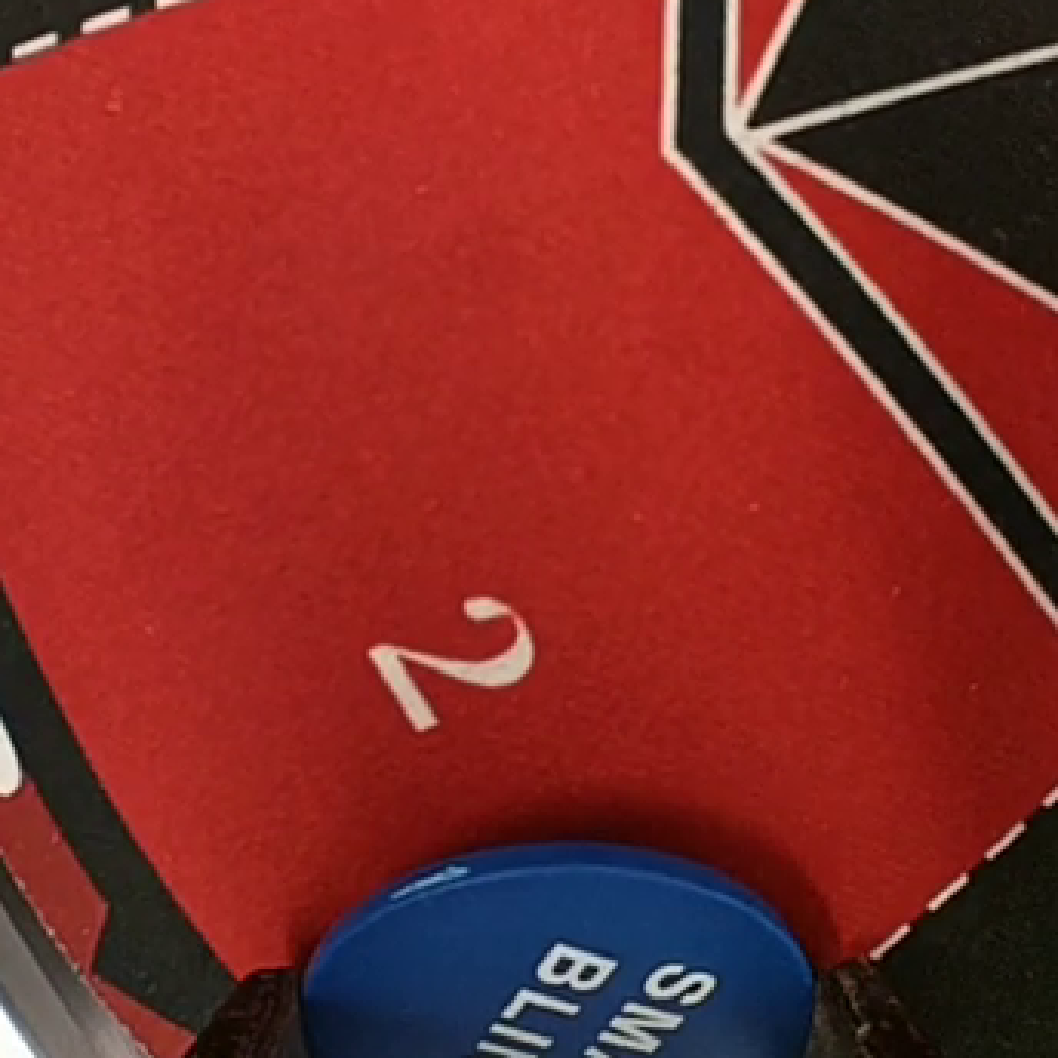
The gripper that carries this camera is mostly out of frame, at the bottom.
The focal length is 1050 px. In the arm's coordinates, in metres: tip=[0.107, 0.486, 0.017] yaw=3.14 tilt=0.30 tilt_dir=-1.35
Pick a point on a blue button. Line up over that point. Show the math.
Blue button: pixel (552, 1010)
Spot straight below the gripper: (560, 1019)
Offset right in the image ≈ 0.000 m
Offset up in the image ≈ 0.005 m
Image right, in the arm's axes = (cos(yaw), sin(yaw)) = (cos(3.14), sin(3.14)) = (-1.000, 0.002)
Image up, in the arm's axes = (-sin(yaw), cos(yaw)) = (-0.002, -1.000)
Move = offset right * image right + offset up * image up = 0.000 * (-1.000, 0.002) + 0.005 * (-0.002, -1.000) = (0.000, -0.005) m
Target = tip + move = (0.107, 0.486) + (0.000, -0.005) = (0.107, 0.481) m
Distance to move = sqrt(0.000^2 + (-0.005)^2) = 0.005 m
Lined up before moving (within 0.02 m)? 0.005 < 0.02, so yes
